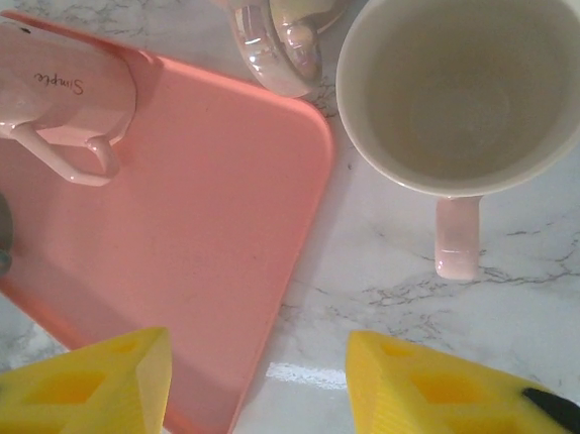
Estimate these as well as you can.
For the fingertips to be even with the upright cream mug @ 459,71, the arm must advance 5.9 in.
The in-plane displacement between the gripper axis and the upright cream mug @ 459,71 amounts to 4.2 in to the right and 1.7 in up.
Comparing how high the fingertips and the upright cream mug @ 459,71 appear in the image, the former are lower.
